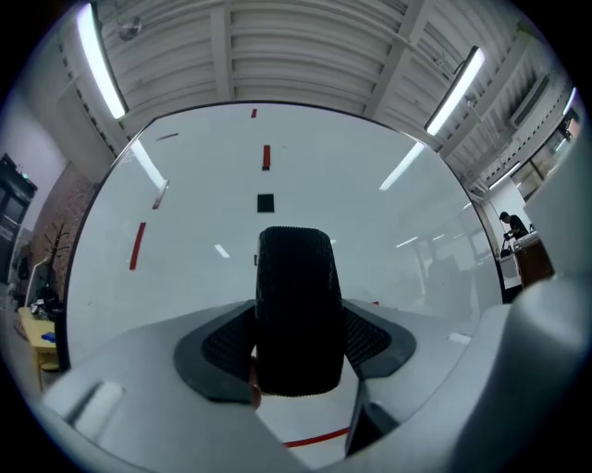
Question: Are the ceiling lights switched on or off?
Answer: On

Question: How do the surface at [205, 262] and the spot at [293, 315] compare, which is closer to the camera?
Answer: I'd say the spot at [293, 315].

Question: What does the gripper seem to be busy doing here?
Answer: Holding a black object at a whiteboard

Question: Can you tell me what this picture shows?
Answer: A fisheye view from a gripper holding a dark object in front of a large glossy white board with red strips and a black square on it, in a room with a white beamed ceiling and a person off to the right.

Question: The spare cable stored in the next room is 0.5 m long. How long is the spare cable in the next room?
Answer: 0.5 m

